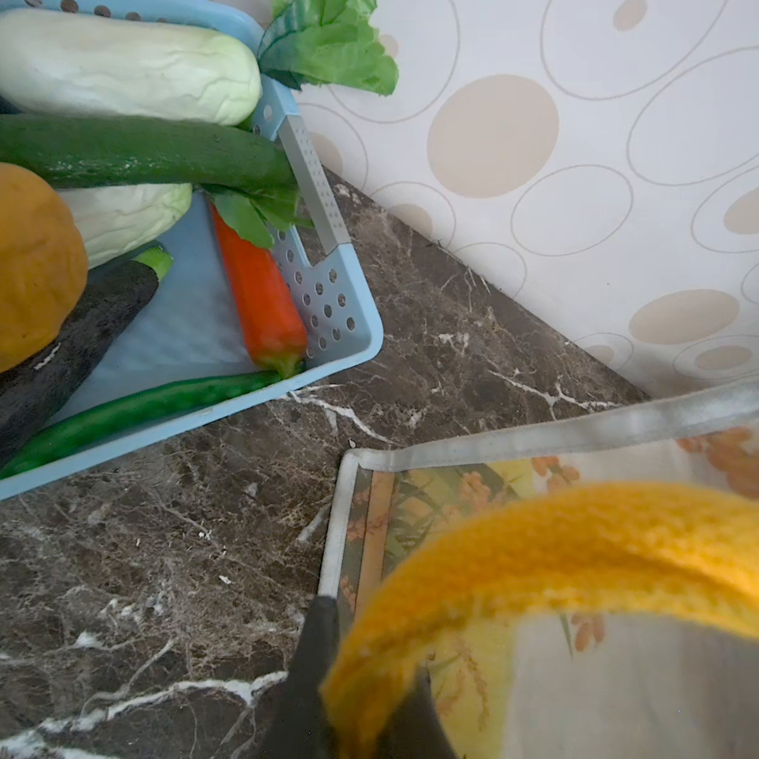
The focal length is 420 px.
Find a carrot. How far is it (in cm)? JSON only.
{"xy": [273, 327], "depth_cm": 25.5}
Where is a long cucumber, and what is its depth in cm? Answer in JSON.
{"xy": [83, 151], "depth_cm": 18.9}
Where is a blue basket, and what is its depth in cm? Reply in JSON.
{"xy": [180, 341], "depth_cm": 26.0}
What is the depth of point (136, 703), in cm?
21.0
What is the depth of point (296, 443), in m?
0.294
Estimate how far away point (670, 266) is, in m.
0.441
